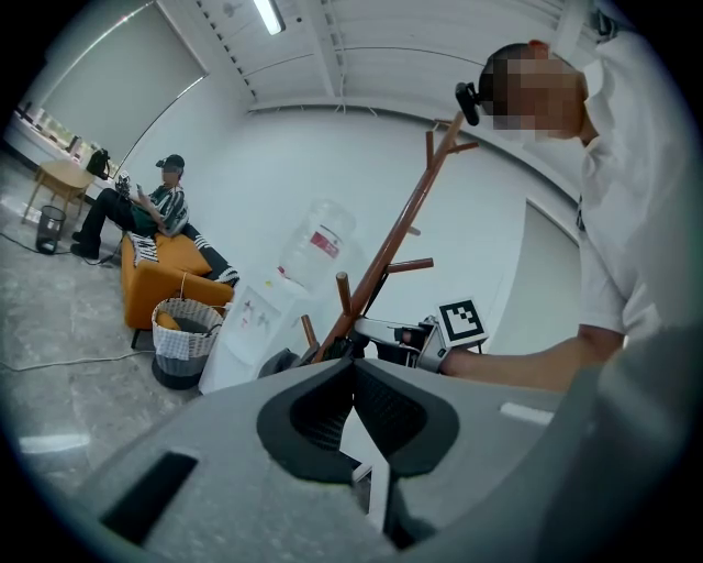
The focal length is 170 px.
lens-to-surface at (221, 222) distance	1.32 metres
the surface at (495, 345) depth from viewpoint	0.82 metres
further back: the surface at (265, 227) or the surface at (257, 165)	The surface at (257, 165)
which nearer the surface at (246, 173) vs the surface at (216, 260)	The surface at (216, 260)
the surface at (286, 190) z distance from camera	1.28 metres
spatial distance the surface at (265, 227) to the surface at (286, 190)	0.37 metres
